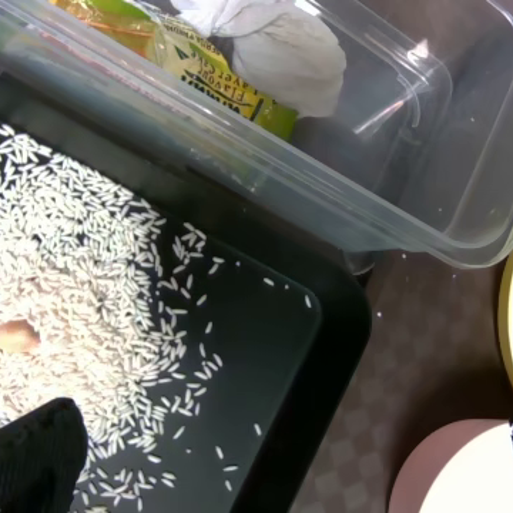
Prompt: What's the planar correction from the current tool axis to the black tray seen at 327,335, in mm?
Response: right: 17 mm and down: 70 mm

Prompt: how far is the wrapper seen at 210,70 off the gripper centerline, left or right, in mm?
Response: left: 39 mm

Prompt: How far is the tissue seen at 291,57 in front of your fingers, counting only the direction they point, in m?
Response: roughly 0.16 m

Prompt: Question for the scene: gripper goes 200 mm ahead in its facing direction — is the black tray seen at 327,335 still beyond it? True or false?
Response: false

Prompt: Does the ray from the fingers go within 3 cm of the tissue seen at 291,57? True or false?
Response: false

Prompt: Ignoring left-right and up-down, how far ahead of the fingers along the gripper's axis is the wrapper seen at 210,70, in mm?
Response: roughly 160 mm

